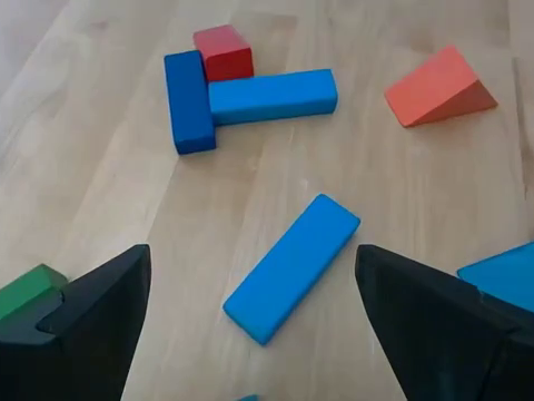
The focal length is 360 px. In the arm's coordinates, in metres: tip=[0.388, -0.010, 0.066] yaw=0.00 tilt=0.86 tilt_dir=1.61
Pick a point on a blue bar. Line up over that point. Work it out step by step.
Blue bar: at (290, 267)
Going straight down, the gripper lands at: (246, 311)
Error right in the image ≈ 0.021 m
Error up in the image ≈ 0.020 m
Image right, in the arm's axes = (cos(yaw), sin(yaw)) = (cos(0.00), sin(0.00)) = (1.000, 0.000)
Image up, in the arm's axes = (-sin(yaw), cos(yaw)) = (0.000, 1.000)
Move = error right * image right + error up * image up = 0.021 * (1.000, 0.000) + 0.020 * (0.000, 1.000) = (0.021, 0.020) m
Goal = tip + move = (0.388, -0.010) + (0.021, 0.020) = (0.409, 0.010) m
Length of the move = sqrt(0.021^2 + 0.020^2) = 0.029 m
Lined up to begin with (within 0.02 m)? 0.029 >= 0.02, so no
